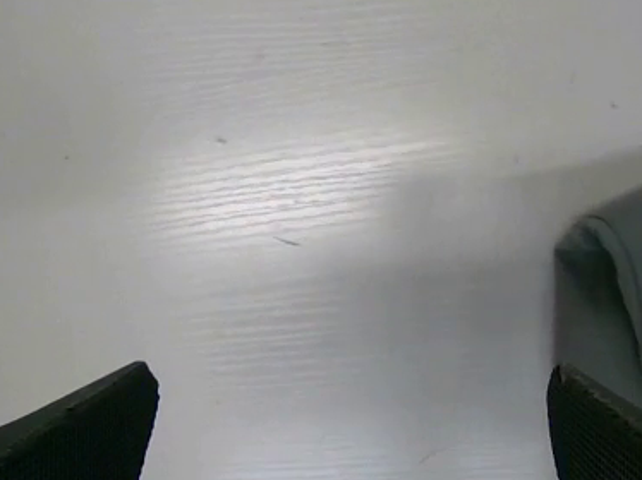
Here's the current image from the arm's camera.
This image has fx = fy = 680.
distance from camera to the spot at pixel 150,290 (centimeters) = 34.0
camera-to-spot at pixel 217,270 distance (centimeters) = 33.5
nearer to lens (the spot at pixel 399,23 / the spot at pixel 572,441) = spot at pixel 572,441
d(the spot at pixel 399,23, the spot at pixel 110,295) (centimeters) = 19.2
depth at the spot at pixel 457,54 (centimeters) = 31.5
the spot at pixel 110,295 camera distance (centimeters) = 34.3
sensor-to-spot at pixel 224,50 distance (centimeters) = 32.8
